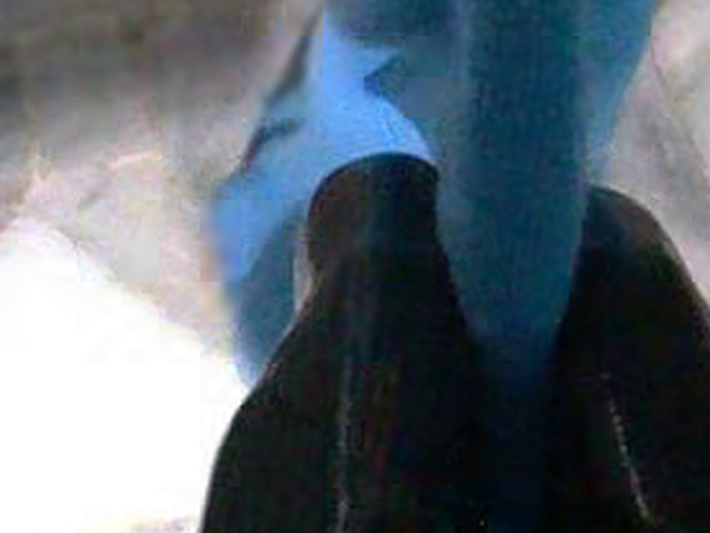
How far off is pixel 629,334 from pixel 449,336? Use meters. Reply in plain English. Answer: Roughly 0.01m in a straight line.
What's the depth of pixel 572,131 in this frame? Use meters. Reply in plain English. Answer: Pixel 572,131 sits about 0.07m away.
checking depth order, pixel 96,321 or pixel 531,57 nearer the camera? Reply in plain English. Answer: It looks like pixel 531,57 is nearer.
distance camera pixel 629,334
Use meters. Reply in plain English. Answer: Somewhere near 0.06m.
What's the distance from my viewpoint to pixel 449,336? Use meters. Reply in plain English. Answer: Close to 0.07m.
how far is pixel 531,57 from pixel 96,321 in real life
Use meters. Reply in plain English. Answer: It comes to 0.59m.
